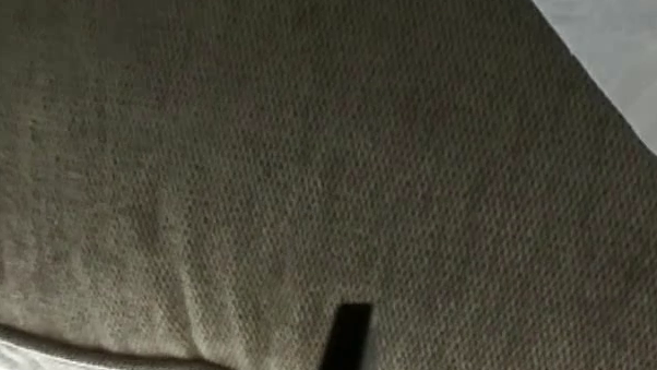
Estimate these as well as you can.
In camera coordinates, the point at 194,74 has a depth of 36.5 cm.
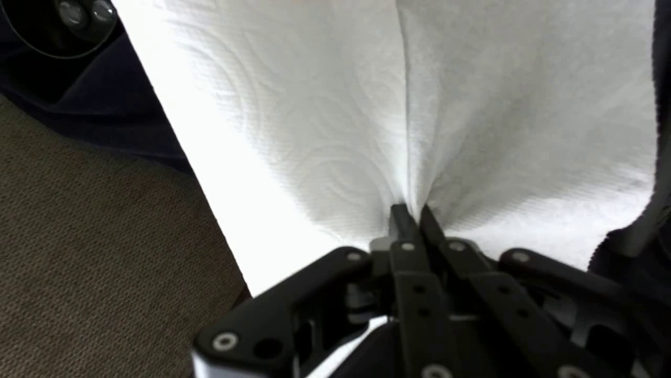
In camera coordinates, the point at 6,125 has a depth of 28.9 cm.
